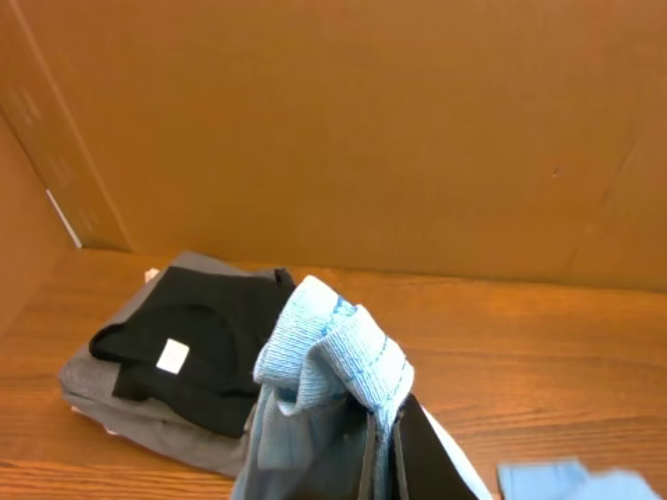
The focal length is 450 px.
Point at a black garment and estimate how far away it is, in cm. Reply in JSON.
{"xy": [213, 311], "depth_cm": 59.3}
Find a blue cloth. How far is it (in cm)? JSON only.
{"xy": [546, 477], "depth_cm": 60.9}
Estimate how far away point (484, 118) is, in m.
0.628
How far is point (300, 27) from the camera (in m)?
0.545
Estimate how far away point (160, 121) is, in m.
0.642
